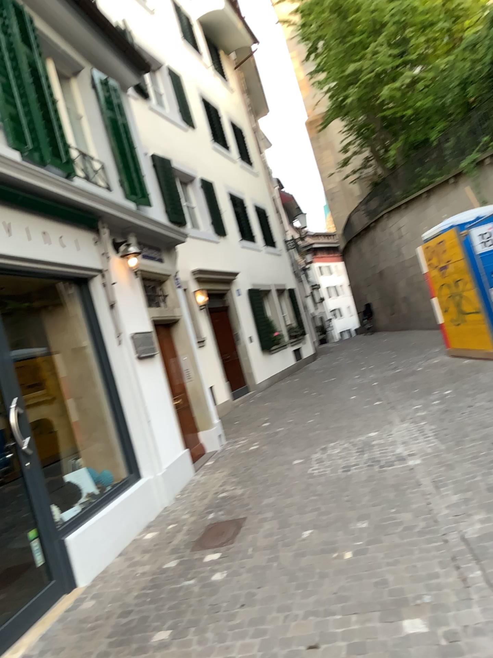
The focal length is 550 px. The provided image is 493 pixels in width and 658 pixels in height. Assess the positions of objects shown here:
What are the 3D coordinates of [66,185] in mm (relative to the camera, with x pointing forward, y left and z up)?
(4688, 1549, 1216)

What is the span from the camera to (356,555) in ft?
10.7

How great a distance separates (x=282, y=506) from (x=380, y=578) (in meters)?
1.57

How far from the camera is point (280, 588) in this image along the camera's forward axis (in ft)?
10.2

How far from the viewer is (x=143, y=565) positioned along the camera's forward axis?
397 centimetres

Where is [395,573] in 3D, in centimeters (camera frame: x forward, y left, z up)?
(293, -79, -132)

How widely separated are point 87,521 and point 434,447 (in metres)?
3.03

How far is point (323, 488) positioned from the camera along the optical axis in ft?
15.1

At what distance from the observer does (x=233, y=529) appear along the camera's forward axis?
166 inches

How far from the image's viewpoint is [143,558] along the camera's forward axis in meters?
4.12

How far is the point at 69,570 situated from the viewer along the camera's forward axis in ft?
12.6

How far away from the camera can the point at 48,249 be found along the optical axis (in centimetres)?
455

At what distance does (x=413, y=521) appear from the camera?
3.50m

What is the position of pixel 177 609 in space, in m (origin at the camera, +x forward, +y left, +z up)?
(3.18, 0.41, -1.64)
